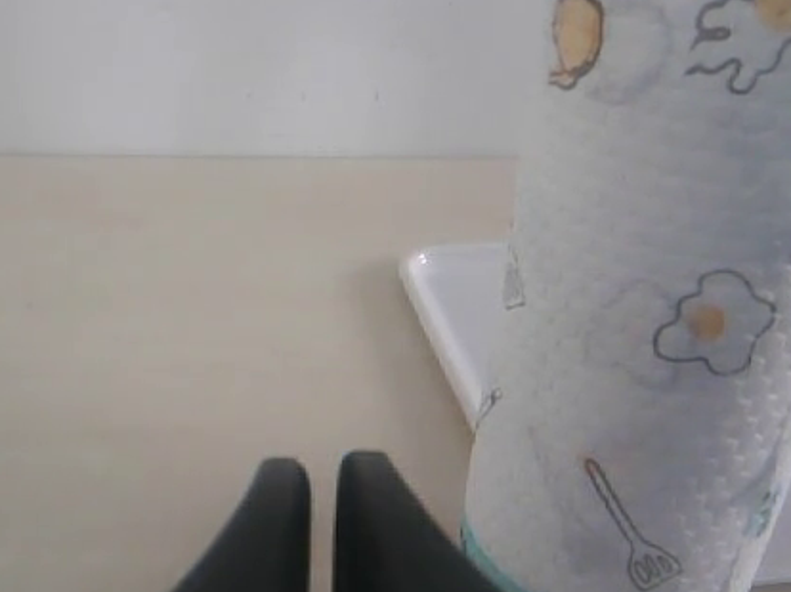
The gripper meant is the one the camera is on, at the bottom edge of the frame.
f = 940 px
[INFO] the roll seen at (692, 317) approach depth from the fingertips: 3.2 inches.
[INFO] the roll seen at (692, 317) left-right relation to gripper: Right.
